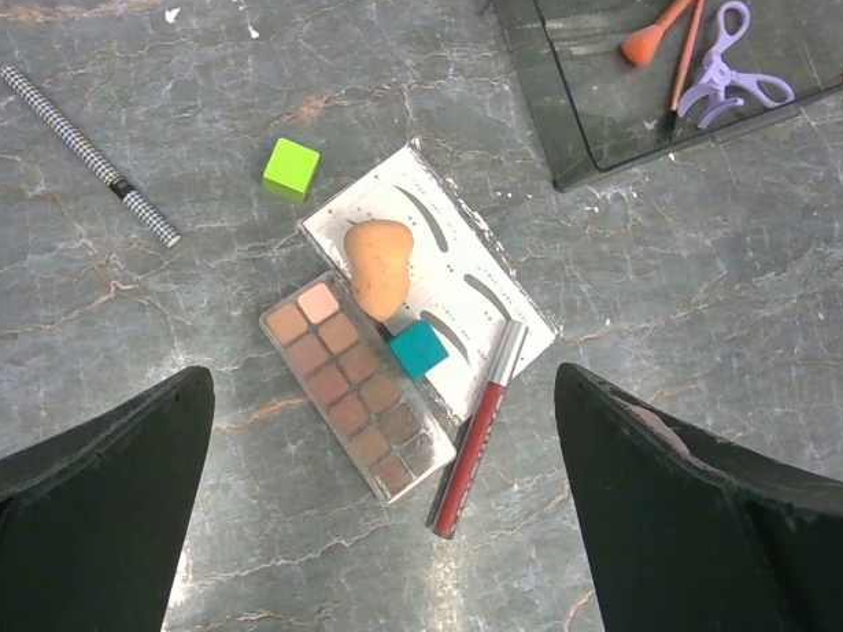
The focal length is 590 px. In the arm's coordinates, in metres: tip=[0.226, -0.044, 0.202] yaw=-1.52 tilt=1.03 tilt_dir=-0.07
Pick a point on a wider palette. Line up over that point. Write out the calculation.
Wider palette: at (321, 331)
Where the gripper would land: (320, 384)
Gap right in the picture ~ 0.001 m
Gap up in the picture ~ 0.031 m
Picture right, in the arm's axes = (cos(yaw), sin(yaw)) = (cos(-1.52), sin(-1.52)) = (0.051, -0.999)
Picture up, in the arm's axes = (-sin(yaw), cos(yaw)) = (0.999, 0.051)
Move = gap right * picture right + gap up * picture up = 0.001 * (0.051, -0.999) + 0.031 * (0.999, 0.051) = (0.031, 0.001) m
Target = tip + move = (0.226, -0.044) + (0.031, 0.001) = (0.257, -0.043) m
Distance to move = sqrt(0.031**2 + 0.001**2) = 0.031 m
Lined up to begin with (within 0.02 m)? 0.031 >= 0.02, so no
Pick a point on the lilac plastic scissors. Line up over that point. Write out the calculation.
Lilac plastic scissors: at (720, 77)
Where the gripper would land: (320, 384)
Gap right in the picture ~ 0.261 m
Gap up in the picture ~ 0.200 m
Picture right, in the arm's axes = (cos(yaw), sin(yaw)) = (cos(-1.52), sin(-1.52)) = (0.051, -0.999)
Picture up, in the arm's axes = (-sin(yaw), cos(yaw)) = (0.999, 0.051)
Move = gap right * picture right + gap up * picture up = 0.261 * (0.051, -0.999) + 0.200 * (0.999, 0.051) = (0.213, -0.251) m
Target = tip + move = (0.226, -0.044) + (0.213, -0.251) = (0.439, -0.295) m
Distance to move = sqrt(0.213**2 + (-0.251)**2) = 0.329 m
Lined up to begin with (within 0.02 m)? 0.329 >= 0.02, so no
